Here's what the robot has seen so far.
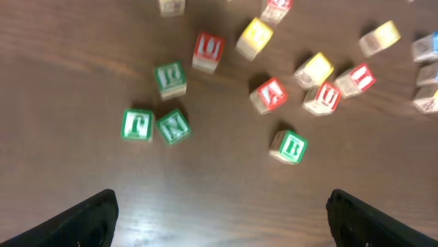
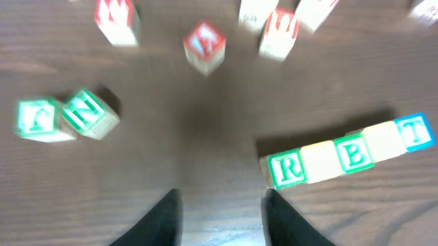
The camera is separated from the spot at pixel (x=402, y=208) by 21.1 centimeters.
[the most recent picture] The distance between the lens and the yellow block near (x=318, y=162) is 18.6 centimeters.
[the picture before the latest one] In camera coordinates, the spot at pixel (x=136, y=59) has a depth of 26.8 centimeters.
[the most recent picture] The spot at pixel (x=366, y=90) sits 23.5 centimeters from the camera.
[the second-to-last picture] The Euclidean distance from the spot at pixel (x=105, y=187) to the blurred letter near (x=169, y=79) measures 14.2 centimeters.
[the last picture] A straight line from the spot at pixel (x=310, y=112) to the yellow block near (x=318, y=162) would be 6.1 centimeters long.
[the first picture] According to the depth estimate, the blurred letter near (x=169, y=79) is 24.4 centimeters from the camera.
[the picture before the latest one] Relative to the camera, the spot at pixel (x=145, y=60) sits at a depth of 27.1 centimeters.
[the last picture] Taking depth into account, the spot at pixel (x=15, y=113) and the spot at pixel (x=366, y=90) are 35.5 centimeters apart.
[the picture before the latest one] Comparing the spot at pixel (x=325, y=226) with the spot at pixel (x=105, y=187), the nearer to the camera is the spot at pixel (x=105, y=187).
